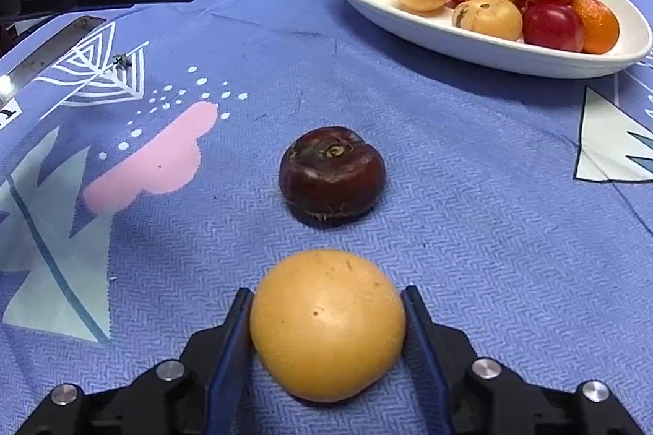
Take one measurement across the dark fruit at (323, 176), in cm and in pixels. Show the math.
True span ≈ 4.1 cm
Edges: (278, 176), (385, 176)
Span in pixels = 385 − 278 = 107 px
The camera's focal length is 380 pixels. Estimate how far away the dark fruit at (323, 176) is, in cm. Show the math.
Depth = focal length × true span / span in pixels = 380 × 4.1 / 107 = 14.6 cm
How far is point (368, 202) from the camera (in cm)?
14.3
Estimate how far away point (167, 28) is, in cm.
27.2
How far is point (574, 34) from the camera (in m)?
0.171
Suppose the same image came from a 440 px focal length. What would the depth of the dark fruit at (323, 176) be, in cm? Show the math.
Depth = focal length × true span / span in pixels = 440 × 4.1 / 107 = 16.9 cm
